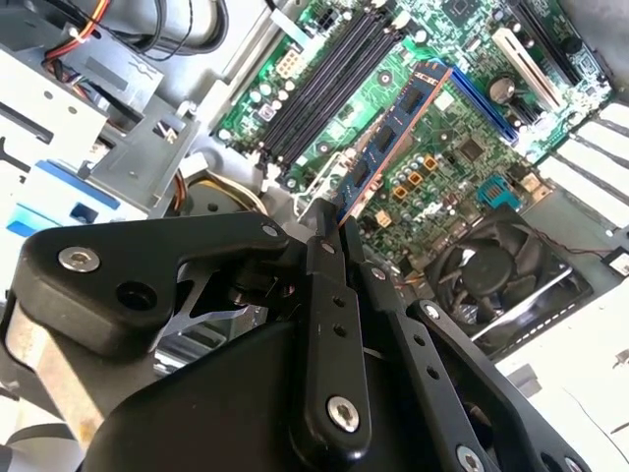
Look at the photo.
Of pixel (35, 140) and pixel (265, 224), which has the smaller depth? Pixel (265, 224)
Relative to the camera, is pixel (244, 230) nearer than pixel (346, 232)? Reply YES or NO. YES
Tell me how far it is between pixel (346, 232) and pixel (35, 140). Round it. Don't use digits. Fifteen centimetres
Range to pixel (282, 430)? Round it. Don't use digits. Six centimetres
